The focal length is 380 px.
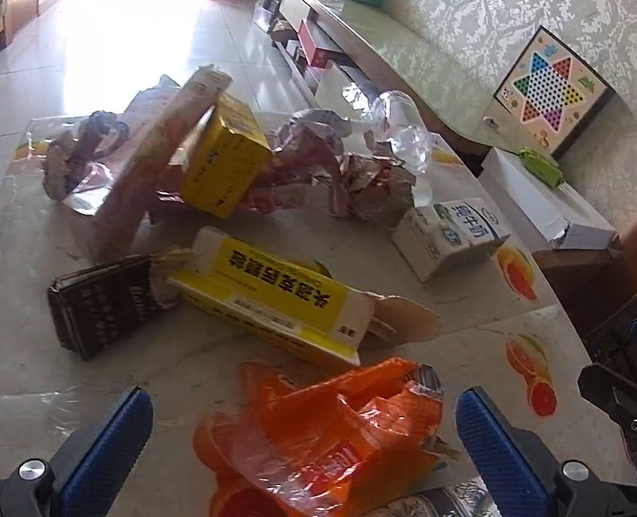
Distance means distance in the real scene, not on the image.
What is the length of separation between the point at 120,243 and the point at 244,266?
2.99 inches

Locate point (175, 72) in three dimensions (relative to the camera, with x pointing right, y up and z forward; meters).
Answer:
(-0.584, 0.786, 1.365)

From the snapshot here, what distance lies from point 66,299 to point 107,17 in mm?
2509

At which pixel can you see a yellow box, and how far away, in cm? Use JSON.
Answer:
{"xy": [269, 297], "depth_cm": 22.2}

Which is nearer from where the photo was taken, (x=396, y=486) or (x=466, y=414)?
(x=466, y=414)

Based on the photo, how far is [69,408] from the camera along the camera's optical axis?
0.530ft

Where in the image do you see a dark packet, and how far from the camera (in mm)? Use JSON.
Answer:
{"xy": [102, 303], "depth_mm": 175}

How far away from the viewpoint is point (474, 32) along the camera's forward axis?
3.486 ft

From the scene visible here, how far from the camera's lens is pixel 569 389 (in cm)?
27.8

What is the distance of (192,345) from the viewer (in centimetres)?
21.2

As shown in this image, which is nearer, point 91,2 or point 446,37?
point 446,37

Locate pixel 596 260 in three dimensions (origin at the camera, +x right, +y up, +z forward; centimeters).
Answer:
(58.7, 0.7, 64.1)

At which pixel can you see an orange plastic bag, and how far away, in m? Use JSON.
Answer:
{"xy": [342, 445], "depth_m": 0.155}

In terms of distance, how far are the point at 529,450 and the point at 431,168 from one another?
40.9 cm

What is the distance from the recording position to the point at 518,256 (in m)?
0.377

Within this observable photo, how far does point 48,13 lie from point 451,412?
120.16 inches

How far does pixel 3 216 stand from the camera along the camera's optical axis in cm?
22.0

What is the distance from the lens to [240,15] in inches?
85.25

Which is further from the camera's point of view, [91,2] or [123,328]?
[91,2]

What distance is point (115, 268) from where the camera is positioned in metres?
0.176
